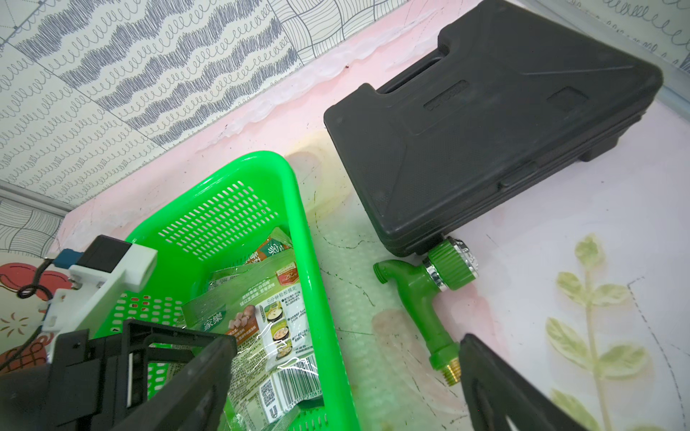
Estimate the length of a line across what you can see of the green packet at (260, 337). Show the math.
True size ≈ 13.8 cm
Edge pixels: (235, 276), (291, 412)
Apparent size = √((291 - 235)² + (412 - 276)²) = 147 px
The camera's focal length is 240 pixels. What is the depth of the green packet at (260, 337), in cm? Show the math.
Depth = focal length · true size / apparent size = 240 · 13.8 / 147 = 22.5 cm
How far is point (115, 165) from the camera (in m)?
0.634
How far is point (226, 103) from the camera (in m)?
0.560
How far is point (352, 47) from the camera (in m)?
0.451
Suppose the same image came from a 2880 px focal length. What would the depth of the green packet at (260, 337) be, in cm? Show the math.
Depth = focal length · true size / apparent size = 2880 · 13.8 / 147 = 270.4 cm
